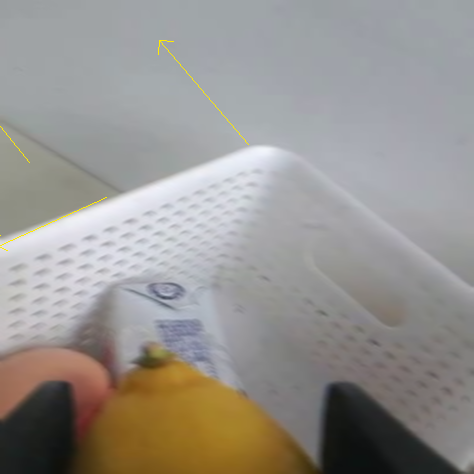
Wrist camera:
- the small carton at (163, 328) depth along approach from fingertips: 10.9 centimetres
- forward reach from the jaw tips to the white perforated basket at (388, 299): 13.6 centimetres
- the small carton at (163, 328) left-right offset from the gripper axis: 1.3 centimetres left
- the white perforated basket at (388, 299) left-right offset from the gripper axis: 8.5 centimetres right
